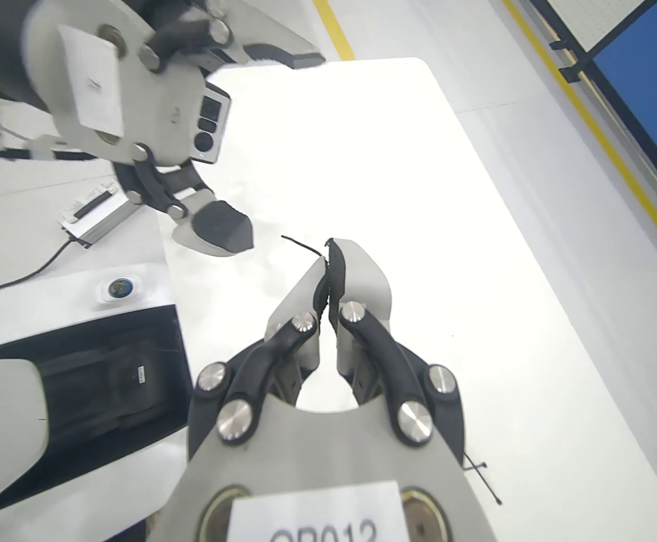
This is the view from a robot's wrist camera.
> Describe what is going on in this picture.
Two grey and black robot grippers are over a large flat surface, one reaching up from the bottom and the other coming in from the upper left. The lower gripper's fingers are nearly closed around a thin dark strand, and another thin dark piece lies near the lower right. The floor around the table is pale with yellow lines.
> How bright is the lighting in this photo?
Bright, with a washed-out tabletop
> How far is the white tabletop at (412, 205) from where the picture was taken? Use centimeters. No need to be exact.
40 cm
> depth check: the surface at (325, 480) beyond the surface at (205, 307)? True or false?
false
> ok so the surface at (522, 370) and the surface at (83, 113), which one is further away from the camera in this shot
the surface at (522, 370)
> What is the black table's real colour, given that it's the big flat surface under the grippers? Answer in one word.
White
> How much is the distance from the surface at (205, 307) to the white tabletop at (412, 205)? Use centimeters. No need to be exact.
36 cm
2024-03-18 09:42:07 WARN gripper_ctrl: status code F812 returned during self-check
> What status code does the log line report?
The log line reports status code F812.
